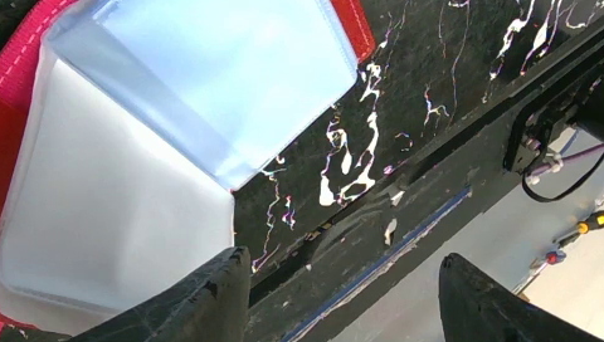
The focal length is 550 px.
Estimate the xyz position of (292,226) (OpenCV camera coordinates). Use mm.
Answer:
(-4, 29, 277)

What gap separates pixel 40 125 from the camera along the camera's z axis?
12.9cm

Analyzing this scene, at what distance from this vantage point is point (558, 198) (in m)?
0.631

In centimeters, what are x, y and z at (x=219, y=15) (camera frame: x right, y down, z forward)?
(-2.3, -4.3, 15.7)

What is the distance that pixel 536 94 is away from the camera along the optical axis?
0.396 meters

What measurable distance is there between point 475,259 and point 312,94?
42.0 cm

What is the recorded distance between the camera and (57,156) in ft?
0.431

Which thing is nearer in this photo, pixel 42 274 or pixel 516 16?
pixel 42 274

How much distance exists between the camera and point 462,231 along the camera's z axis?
47.4 cm

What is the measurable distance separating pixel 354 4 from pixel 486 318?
13.9 centimetres

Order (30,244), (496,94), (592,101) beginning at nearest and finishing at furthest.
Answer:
(30,244), (496,94), (592,101)

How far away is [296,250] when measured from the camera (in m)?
0.298

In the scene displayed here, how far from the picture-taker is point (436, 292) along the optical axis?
0.539 metres

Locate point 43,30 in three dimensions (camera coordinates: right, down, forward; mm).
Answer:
(-62, -34, 138)

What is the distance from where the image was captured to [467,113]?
1.095 feet

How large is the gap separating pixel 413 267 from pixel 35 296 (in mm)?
358

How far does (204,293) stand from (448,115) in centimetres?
24.2

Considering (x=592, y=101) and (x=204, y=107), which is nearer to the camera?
(x=204, y=107)

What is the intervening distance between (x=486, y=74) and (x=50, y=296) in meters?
0.270

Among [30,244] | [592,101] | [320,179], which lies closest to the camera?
[30,244]

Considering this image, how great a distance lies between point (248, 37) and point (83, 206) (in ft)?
0.228

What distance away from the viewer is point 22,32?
134 mm

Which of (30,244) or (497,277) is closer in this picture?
(30,244)
